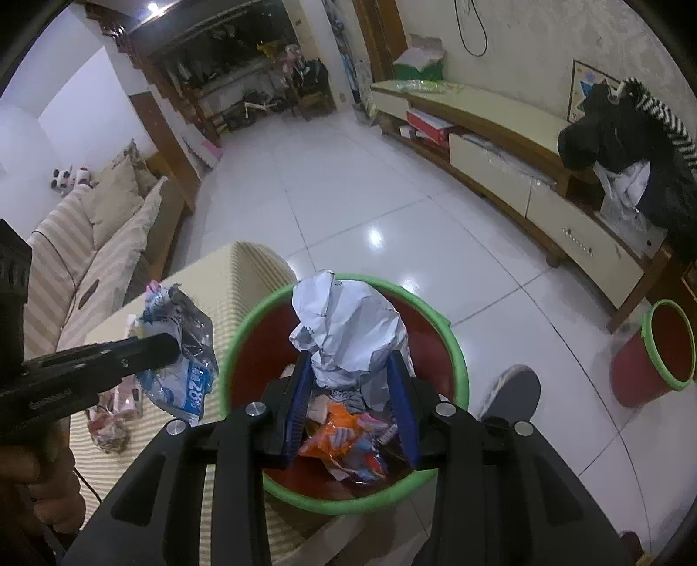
1. quick q: the low cabinet at pixel (x=544, y=191) under 160 centimeters from the cam? Answer in JSON.
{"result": true}
2. Give the depth of the surface at (x=343, y=478) relative to the camera. [centimetres] Answer in JSON.
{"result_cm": 29.1}
3. What's the distance to the crumpled white paper ball at pixel (x=343, y=322) from the camera position, in centimetres? Answer in JSON.
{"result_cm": 10.3}
4. Give me the range from the camera to the wrapper at pixel (x=187, y=348). [centimetres] Answer in JSON.
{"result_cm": 15.8}
5. What's the length of the vector from the crumpled white paper ball at pixel (x=343, y=322) to the surface at (x=388, y=246), in centimetres? Answer in JSON.
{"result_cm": 92.0}
6. Would you say the shoe at pixel (x=514, y=392) or the bin at pixel (x=458, y=361) is farther from the camera? Answer in JSON.
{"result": "shoe"}
7. How much distance separates the camera from the surface at (x=546, y=339), in centimetres? Answer in JSON.
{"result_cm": 62.0}
8. How far away does the surface at (x=392, y=261) sit from the point where this was shot, in centimetres? Answer in JSON.
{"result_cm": 94.3}
